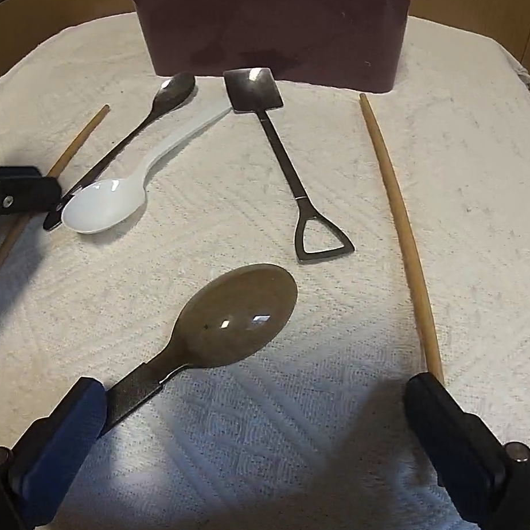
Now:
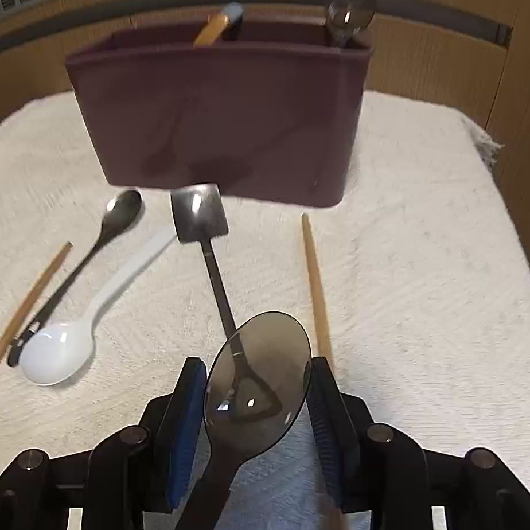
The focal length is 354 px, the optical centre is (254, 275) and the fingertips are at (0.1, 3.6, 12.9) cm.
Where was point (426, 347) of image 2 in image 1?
[488, 212]
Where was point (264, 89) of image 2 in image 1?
out of view
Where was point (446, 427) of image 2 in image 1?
[516, 288]
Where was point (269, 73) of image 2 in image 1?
out of view
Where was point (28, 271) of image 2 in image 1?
[73, 146]
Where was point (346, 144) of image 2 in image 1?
[397, 38]
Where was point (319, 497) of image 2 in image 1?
[400, 352]
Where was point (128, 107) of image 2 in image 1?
out of view
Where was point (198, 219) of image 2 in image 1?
[253, 93]
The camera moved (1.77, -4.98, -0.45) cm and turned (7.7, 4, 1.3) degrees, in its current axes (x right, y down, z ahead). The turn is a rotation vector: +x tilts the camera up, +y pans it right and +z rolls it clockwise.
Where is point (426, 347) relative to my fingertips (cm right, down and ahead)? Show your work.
In image 1: (488, 212)
Lens distortion: too large to triangulate
Depth ≈ 15.9 cm
Right of the camera ≈ 8.6 cm
Down from the camera ≈ 3.6 cm
From the fingertips = (right, down, depth) - fingertips = (8.6, 3.6, 15.9) - (0.1, 3.6, 12.9) = (8.5, 0.0, 3.0) cm
Would closing now pinch that exact spot? no
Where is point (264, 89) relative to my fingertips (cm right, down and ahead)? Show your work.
In image 1: out of view, so can't triangulate
Depth ≈ 16.5 cm
Right of the camera ≈ 0.5 cm
Down from the camera ≈ -9.7 cm
From the fingertips = (right, down, depth) - fingertips = (0.5, -9.7, 16.5) - (0.1, 3.6, 12.9) = (0.4, -13.3, 3.6) cm
Would closing now pinch that exact spot? no
